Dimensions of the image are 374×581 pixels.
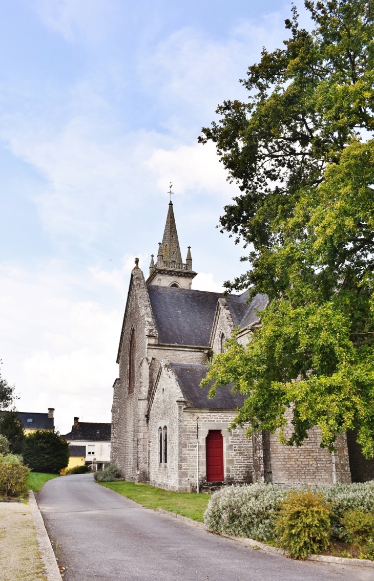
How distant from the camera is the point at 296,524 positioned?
8.22 m

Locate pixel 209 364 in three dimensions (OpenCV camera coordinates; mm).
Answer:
(687, 2275, 13508)

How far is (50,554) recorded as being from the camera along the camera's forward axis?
7312 millimetres

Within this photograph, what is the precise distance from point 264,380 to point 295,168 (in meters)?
8.19

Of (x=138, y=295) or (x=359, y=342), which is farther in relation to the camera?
(x=138, y=295)

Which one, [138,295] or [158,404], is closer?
[158,404]

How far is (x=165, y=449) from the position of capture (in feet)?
70.3

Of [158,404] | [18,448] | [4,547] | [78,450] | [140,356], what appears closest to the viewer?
[4,547]

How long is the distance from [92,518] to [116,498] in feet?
20.8

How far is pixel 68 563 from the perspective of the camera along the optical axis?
24.1ft

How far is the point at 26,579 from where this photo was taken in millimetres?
5840

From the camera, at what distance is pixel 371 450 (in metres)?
8.86

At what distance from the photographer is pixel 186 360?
27766mm

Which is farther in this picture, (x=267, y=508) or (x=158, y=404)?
(x=158, y=404)

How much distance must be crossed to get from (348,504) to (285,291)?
18.8 ft

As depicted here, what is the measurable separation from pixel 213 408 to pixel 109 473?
12.8 m

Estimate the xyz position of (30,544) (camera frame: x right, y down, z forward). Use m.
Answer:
(-2.88, 4.70, 8.10)

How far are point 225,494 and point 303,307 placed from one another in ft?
15.9

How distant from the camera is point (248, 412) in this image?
11.8 m

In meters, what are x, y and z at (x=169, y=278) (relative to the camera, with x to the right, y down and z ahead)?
(-1.70, -1.17, 43.44)

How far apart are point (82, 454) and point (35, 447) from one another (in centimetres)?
2375

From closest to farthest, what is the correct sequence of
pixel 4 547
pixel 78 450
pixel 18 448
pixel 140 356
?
pixel 4 547
pixel 140 356
pixel 18 448
pixel 78 450

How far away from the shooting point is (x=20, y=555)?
23.6ft
